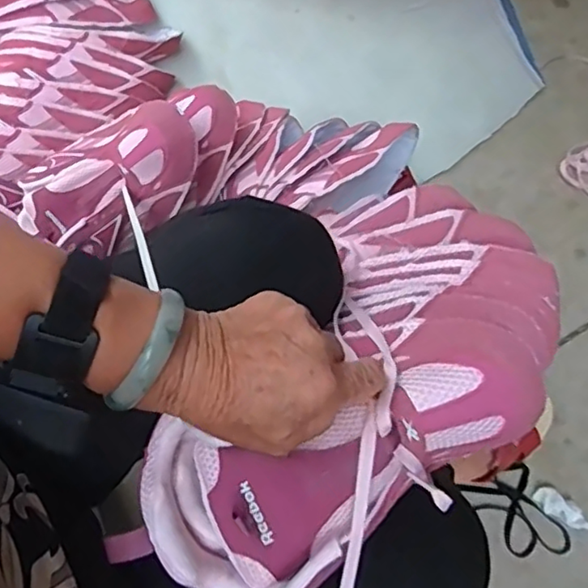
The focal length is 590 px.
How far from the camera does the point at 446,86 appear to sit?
0.93 metres

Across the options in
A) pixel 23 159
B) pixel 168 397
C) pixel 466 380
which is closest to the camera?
pixel 168 397

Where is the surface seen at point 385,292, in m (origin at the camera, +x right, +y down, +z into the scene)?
(0.064, -0.005, 0.472)

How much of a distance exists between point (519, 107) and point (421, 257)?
0.59 metres

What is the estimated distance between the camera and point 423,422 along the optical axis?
1.198 ft

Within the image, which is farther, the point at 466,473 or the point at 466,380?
the point at 466,473

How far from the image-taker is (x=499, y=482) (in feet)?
2.92

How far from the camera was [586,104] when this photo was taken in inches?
39.43

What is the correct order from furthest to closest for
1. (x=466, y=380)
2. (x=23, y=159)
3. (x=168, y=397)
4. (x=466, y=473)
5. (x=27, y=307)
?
(x=466, y=473) > (x=23, y=159) > (x=466, y=380) > (x=168, y=397) > (x=27, y=307)

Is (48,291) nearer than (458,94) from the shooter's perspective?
Yes

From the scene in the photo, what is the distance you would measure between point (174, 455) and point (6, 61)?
590mm

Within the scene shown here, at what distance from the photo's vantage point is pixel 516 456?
853mm

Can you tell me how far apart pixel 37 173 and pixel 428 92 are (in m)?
0.61

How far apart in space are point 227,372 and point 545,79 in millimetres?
904

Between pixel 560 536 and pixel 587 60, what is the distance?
0.71 m

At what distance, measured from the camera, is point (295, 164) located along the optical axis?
0.73 meters

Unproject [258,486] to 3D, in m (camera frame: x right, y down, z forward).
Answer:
(-0.024, 0.104, 0.353)

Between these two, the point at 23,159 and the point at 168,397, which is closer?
the point at 168,397

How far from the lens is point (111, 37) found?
74.5 centimetres

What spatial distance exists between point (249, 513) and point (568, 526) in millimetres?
663

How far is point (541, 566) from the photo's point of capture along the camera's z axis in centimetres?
88.8

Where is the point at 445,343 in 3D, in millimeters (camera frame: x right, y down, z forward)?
(87, 25, 388)

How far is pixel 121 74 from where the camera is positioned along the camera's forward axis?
0.76 meters
